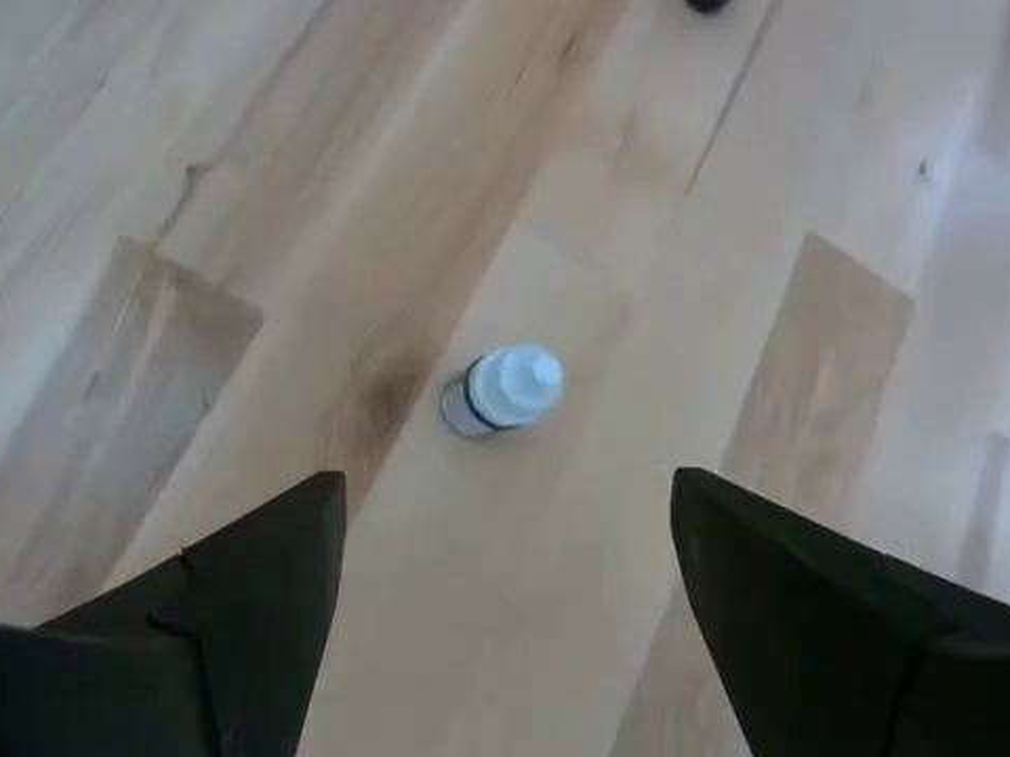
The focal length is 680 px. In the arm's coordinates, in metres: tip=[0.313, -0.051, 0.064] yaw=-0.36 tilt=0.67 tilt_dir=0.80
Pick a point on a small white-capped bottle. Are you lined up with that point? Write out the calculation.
Small white-capped bottle: pixel (503, 394)
Where the gripper would land if lowered vertically: (407, 528)
Error right in the image ≈ 0.011 m
Error up in the image ≈ 0.027 m
Image right, in the arm's axes = (cos(yaw), sin(yaw)) = (cos(-0.36), sin(-0.36)) = (0.936, -0.352)
Image up, in the arm's axes = (-sin(yaw), cos(yaw)) = (0.352, 0.936)
Move = error right × image right + error up × image up = 0.011 × (0.936, -0.352) + 0.027 × (0.352, 0.936) = (0.020, 0.021) m
Target = tip + move = (0.313, -0.051) + (0.020, 0.021) = (0.333, -0.030) m
Length of the move = √(0.020² + 0.021²) = 0.029 m
Lined up (within 0.02 m)? 0.029 ≥ 0.02, so no
